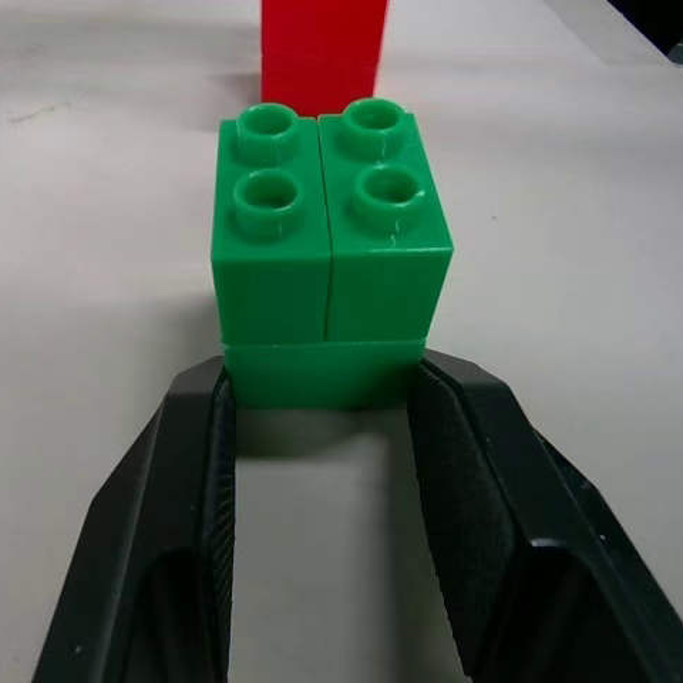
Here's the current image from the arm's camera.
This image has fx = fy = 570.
**If the camera may only move in a straight line, which of the red cube near (x=322, y=50) or the green cube near (x=330, y=242) is the shorter trip to bump?**
The green cube

**If this picture were rotated 90 degrees clockwise, which of the green cube near (x=330, y=242) or the red cube near (x=322, y=50) would be further left?**
The green cube

**Were both items moved onto the same ray from the camera without changing their distances, which would be the occluder, the red cube near (x=322, y=50) or the green cube near (x=330, y=242)?**
The green cube

**If you crop this photo from the top edge downward, is the green cube near (x=330, y=242) the last of the two to be cut away, compared with the red cube near (x=322, y=50)?**
Yes

